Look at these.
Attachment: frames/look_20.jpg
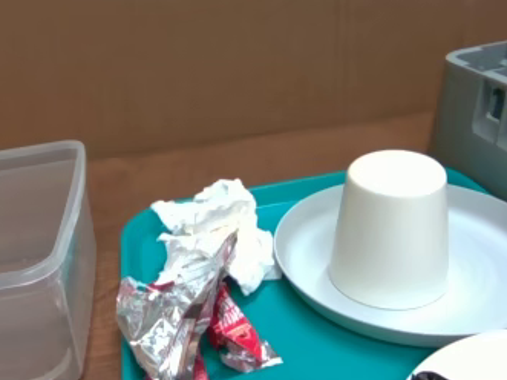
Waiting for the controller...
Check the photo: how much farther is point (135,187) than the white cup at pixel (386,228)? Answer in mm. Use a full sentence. The depth gap between the white cup at pixel (386,228) and the farther point (135,187) is 216 millimeters.
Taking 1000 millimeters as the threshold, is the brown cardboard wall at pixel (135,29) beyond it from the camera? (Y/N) N
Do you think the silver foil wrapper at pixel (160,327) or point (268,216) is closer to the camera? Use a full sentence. Out of the silver foil wrapper at pixel (160,327) and point (268,216), closest to the camera is the silver foil wrapper at pixel (160,327).
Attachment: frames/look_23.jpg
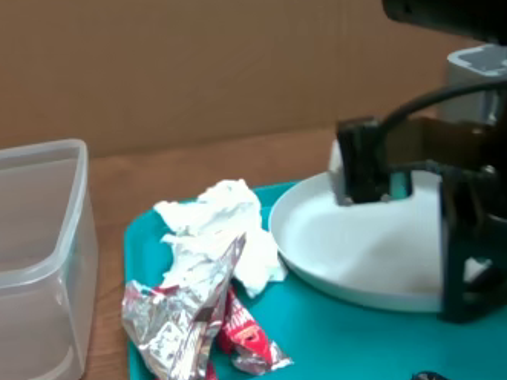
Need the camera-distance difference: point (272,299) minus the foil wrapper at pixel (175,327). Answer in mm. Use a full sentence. The front-to-back separation from the foil wrapper at pixel (175,327) back to point (272,299) is 75 millimeters.
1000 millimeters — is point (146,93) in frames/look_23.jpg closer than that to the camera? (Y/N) Y
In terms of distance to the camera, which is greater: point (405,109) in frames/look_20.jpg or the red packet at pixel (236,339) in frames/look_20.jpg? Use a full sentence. Of point (405,109) in frames/look_20.jpg and the red packet at pixel (236,339) in frames/look_20.jpg, the one farther from the camera is point (405,109) in frames/look_20.jpg.
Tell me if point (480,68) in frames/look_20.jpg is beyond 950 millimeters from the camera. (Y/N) N
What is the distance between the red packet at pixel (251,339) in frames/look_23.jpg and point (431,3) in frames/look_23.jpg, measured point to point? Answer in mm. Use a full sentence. distance from the red packet at pixel (251,339) in frames/look_23.jpg to point (431,3) in frames/look_23.jpg is roughly 202 millimeters
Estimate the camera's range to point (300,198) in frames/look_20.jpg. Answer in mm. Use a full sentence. Along the camera's viewing axis, point (300,198) in frames/look_20.jpg is 468 millimeters out.
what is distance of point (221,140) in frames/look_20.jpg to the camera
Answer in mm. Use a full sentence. Measured from the camera, point (221,140) in frames/look_20.jpg is 625 millimeters away.
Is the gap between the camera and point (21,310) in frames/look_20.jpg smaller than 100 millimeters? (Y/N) N
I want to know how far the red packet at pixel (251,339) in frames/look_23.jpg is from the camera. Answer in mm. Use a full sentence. The z-distance from the camera to the red packet at pixel (251,339) in frames/look_23.jpg is 301 millimeters.
